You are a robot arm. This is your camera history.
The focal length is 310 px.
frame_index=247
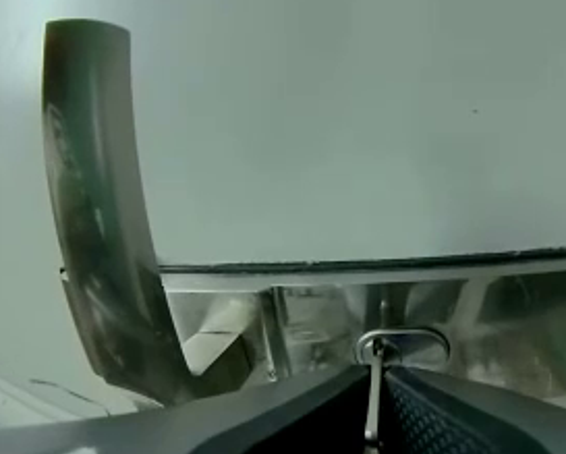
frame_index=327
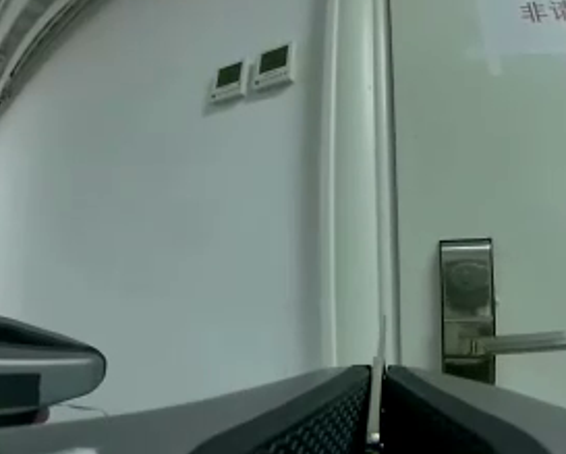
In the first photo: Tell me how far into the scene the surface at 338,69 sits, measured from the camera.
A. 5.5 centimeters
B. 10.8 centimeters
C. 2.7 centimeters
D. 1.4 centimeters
B
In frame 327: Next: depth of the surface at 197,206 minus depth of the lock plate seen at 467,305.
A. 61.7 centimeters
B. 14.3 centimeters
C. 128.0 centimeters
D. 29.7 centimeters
D
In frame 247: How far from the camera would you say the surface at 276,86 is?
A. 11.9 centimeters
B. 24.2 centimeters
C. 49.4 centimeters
A
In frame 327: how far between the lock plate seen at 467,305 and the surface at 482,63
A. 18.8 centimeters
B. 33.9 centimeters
B
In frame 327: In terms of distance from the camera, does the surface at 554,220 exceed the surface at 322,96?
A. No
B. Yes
A
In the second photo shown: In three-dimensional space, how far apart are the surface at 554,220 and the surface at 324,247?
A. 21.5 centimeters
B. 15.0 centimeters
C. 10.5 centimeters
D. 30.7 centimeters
D
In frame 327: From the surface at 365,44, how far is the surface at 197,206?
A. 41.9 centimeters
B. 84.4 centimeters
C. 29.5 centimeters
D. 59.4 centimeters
A
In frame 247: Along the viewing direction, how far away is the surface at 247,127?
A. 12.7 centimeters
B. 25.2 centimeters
A
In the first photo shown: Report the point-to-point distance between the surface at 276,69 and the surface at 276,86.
0.6 centimeters.
